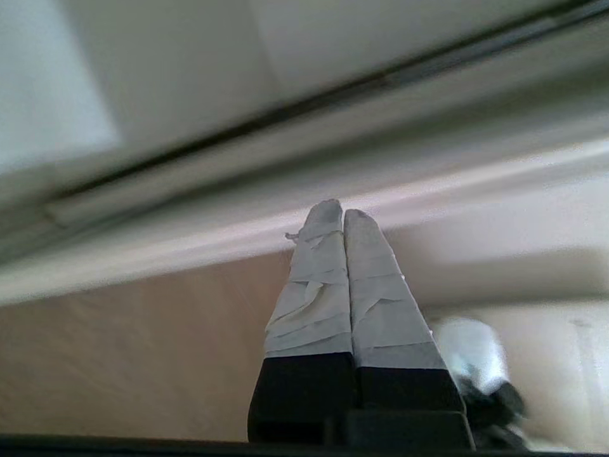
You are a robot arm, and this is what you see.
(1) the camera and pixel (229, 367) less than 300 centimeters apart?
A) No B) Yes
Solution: B
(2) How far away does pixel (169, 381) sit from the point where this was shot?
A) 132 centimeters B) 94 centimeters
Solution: B
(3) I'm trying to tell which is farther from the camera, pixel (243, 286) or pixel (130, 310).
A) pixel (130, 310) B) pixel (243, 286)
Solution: B
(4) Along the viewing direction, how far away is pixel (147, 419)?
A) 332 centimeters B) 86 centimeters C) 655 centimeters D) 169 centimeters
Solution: B
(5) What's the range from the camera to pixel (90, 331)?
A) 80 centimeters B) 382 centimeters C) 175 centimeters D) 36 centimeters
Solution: A
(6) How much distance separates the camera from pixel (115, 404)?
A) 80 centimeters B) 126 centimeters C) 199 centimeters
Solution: A
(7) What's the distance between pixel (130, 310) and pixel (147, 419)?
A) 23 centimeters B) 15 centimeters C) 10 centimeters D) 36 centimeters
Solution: A
